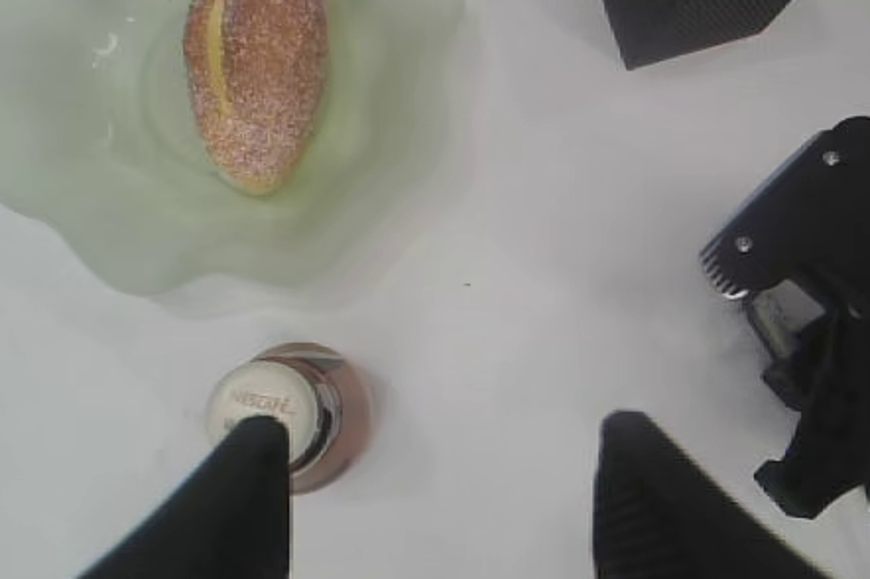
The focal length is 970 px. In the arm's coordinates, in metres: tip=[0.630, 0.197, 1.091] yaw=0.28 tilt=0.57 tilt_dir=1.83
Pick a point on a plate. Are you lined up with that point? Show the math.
Plate: at (32, 24)
Where the gripper would land: (418, 440)
Offset right in the image ~ -0.178 m
Offset up in the image ~ 0.184 m
Image right, in the arm's axes = (cos(yaw), sin(yaw)) = (cos(0.28), sin(0.28)) = (0.961, 0.276)
Image up, in the arm's axes = (-sin(yaw), cos(yaw)) = (-0.276, 0.961)
Move = offset right * image right + offset up * image up = -0.178 * (0.961, 0.276) + 0.184 * (-0.276, 0.961) = (-0.222, 0.128) m
Target = tip + move = (0.630, 0.197) + (-0.222, 0.128) = (0.408, 0.325) m
Length of the move = sqrt((-0.222)**2 + 0.128**2) = 0.256 m
Lined up (within 0.02 m)? 0.256 >= 0.02, so no
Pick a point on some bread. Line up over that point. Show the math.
Bread: at (260, 64)
Where the gripper would land: (418, 440)
Offset right in the image ~ -0.070 m
Offset up in the image ~ 0.156 m
Image right, in the arm's axes = (cos(yaw), sin(yaw)) = (cos(0.28), sin(0.28)) = (0.961, 0.276)
Image up, in the arm's axes = (-sin(yaw), cos(yaw)) = (-0.276, 0.961)
Move = offset right * image right + offset up * image up = -0.070 * (0.961, 0.276) + 0.156 * (-0.276, 0.961) = (-0.110, 0.131) m
Target = tip + move = (0.630, 0.197) + (-0.110, 0.131) = (0.520, 0.328) m
Length of the move = sqrt((-0.110)**2 + 0.131**2) = 0.171 m
Lined up already (within 0.02 m)? 0.171 >= 0.02, so no
